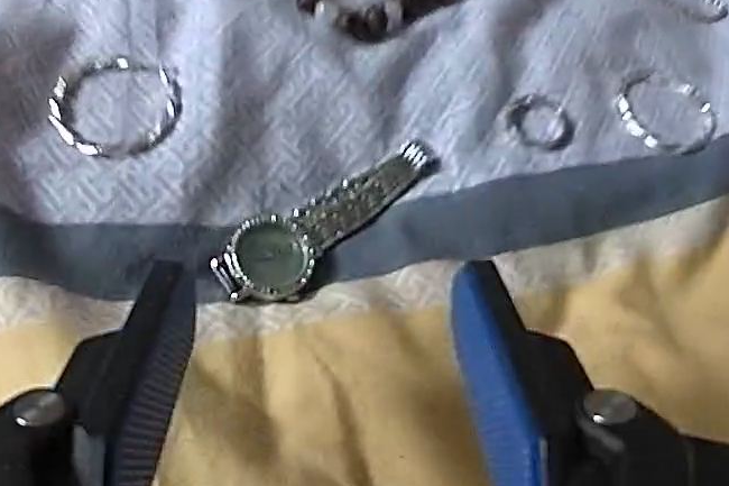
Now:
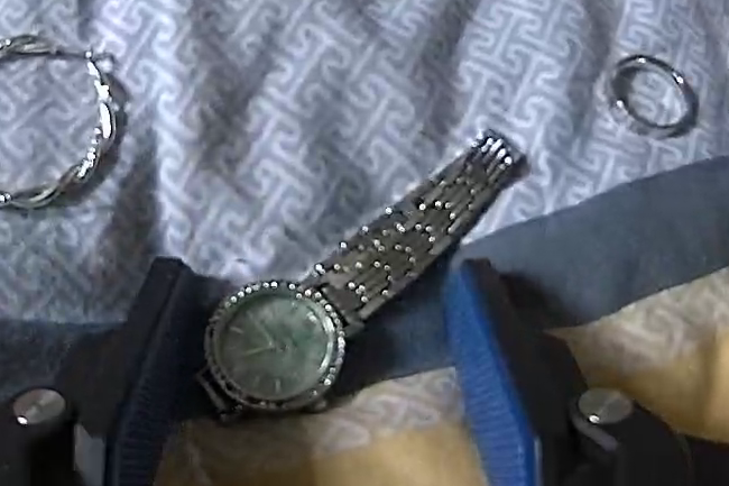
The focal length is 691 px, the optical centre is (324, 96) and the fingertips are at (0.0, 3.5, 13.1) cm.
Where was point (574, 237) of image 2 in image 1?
[470, 206]
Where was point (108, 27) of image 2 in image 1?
[175, 52]
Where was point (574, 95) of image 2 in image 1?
[480, 120]
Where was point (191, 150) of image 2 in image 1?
[224, 130]
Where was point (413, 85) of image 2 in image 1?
[371, 106]
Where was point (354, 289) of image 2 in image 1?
[319, 229]
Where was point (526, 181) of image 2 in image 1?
[441, 172]
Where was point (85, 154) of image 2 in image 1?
[155, 126]
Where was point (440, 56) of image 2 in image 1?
[392, 89]
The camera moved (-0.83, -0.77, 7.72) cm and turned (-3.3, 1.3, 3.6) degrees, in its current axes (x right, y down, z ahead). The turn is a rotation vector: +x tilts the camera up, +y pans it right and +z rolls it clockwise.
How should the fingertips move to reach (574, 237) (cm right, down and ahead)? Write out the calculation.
Same point in image 1: (470, 206)
Lens distortion: too large to triangulate
Estimated depth: about 11.8 cm
Right of the camera: about 4.5 cm
Down from the camera: about 2.6 cm
From the fingertips = (right, down, depth) - fingertips = (4.5, 2.6, 11.8) - (0.0, 3.5, 13.1) = (4.5, -0.9, -1.3) cm
Between the fingers? maybe
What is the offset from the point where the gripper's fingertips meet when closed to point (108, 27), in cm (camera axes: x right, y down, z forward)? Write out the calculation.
Same point in image 1: (175, 52)
Lens distortion: too large to triangulate
Estimated depth: about 13.6 cm
Right of the camera: about -4.4 cm
Down from the camera: about -1.4 cm
From the fingertips = (right, down, depth) - fingertips = (-4.4, -1.4, 13.6) - (0.0, 3.5, 13.1) = (-4.4, -4.9, 0.5) cm
Between the fingers? no
